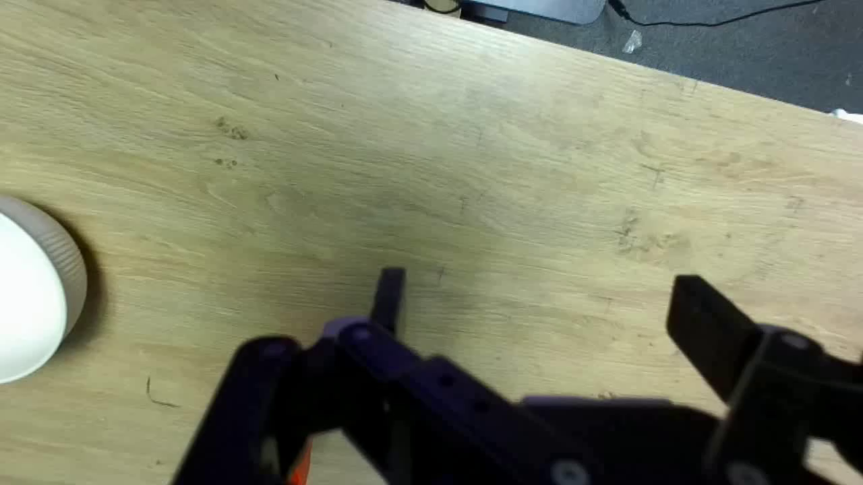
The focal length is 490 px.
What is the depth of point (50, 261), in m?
0.356
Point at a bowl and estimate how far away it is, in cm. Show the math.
Pixel: (34, 297)
Endpoints: (43, 211), (43, 364)
Size in pixels = 364 - 211 = 153 px
True size: about 11.6 cm
Depth = focal length * true size / size in pixels = 490 * 11.6 / 153 = 37.2 cm
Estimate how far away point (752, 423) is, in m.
0.081
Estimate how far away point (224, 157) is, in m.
0.394
